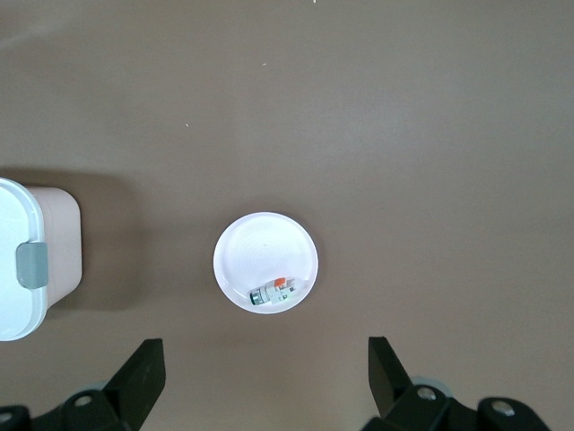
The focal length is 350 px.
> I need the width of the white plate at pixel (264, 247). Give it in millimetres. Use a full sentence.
The white plate at pixel (264, 247) has a width of 181 millimetres.
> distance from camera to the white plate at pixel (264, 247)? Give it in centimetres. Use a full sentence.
The white plate at pixel (264, 247) has a depth from the camera of 61.3 centimetres.
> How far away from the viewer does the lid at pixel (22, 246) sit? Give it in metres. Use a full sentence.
Relative to the camera, the lid at pixel (22, 246) sits at a depth of 0.468 metres.
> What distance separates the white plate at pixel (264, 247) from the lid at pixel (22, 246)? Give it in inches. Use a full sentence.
The estimated distance from the lid at pixel (22, 246) to the white plate at pixel (264, 247) is 13.8 inches.
